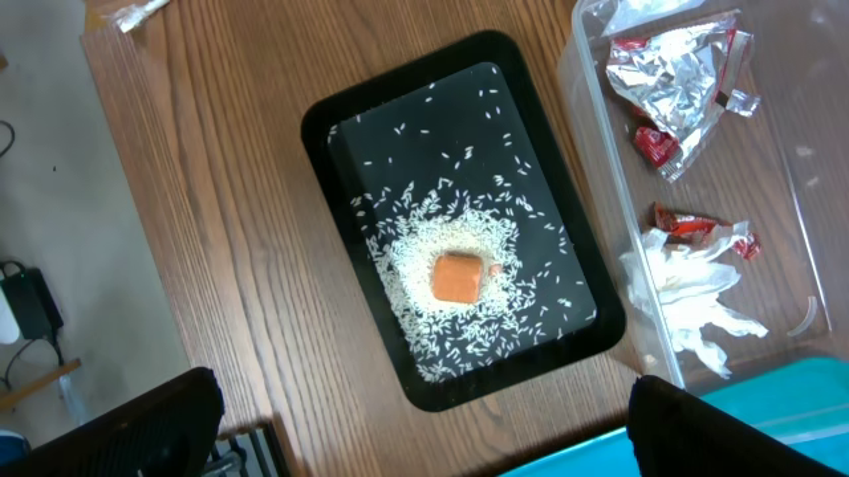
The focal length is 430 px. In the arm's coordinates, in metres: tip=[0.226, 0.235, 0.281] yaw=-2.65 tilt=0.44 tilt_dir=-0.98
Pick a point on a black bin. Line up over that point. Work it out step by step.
Black bin: at (313, 133)
Where the gripper would land: (438, 275)
Error right in the picture ≈ -0.112 m
Error up in the picture ≈ 0.122 m
Picture right, in the arm's axes = (cos(yaw), sin(yaw)) = (cos(-2.65), sin(-2.65)) = (-0.882, -0.472)
Picture up, in the arm's axes = (-sin(yaw), cos(yaw)) = (0.472, -0.882)
Move = error right · picture right + error up · picture up = -0.112 · (-0.882, -0.472) + 0.122 · (0.472, -0.882) = (0.156, -0.055) m
New position = tip + move = (0.226, 0.235) + (0.156, -0.055) = (0.382, 0.180) m
Distance to move = √(0.156² + (-0.055)²) = 0.165 m
Lined up to begin with (within 0.02 m)? 0.165 ≥ 0.02, so no
